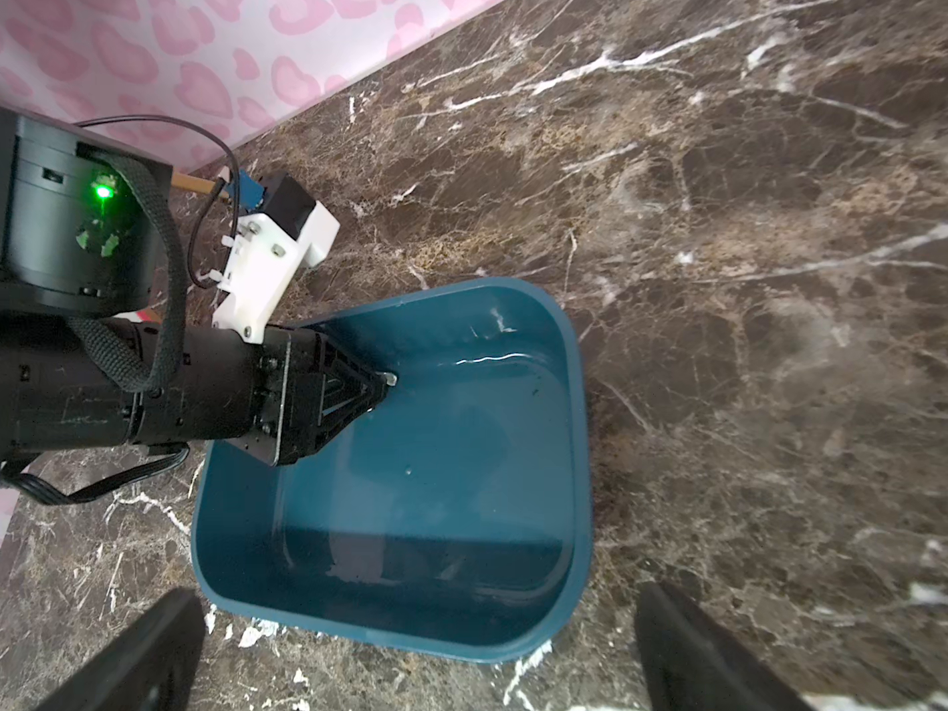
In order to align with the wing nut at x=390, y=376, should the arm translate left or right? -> The answer is left.
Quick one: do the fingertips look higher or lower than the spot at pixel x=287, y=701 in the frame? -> The fingertips are higher in the frame.
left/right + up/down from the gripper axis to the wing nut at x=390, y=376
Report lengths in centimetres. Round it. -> Go 2 centimetres to the left and 6 centimetres down.
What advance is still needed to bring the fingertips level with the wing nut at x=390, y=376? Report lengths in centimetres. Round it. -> It's 22 centimetres.
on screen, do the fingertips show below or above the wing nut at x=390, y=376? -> The fingertips appear below the wing nut at x=390, y=376 in the photo.
